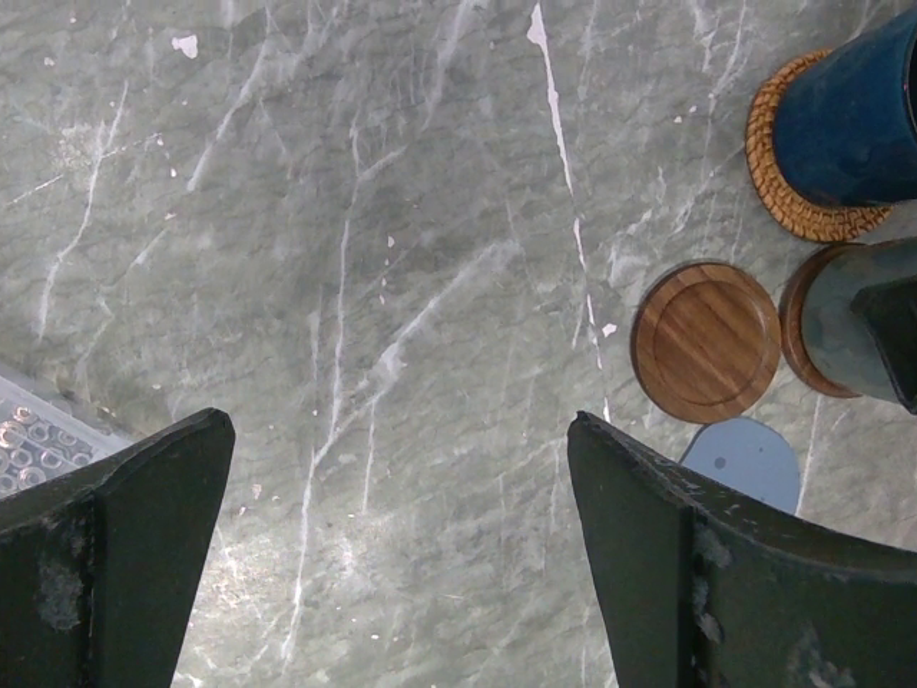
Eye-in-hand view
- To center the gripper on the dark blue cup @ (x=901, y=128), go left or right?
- It's right for the dark blue cup @ (x=901, y=128).
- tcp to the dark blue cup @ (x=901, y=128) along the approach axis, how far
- Still 15.9 cm.
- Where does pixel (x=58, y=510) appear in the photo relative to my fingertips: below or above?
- Pixel (x=58, y=510) appears below the fingertips in the photo.
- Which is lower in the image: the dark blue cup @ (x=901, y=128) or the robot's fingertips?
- In the image, the robot's fingertips appear lower than the dark blue cup @ (x=901, y=128).
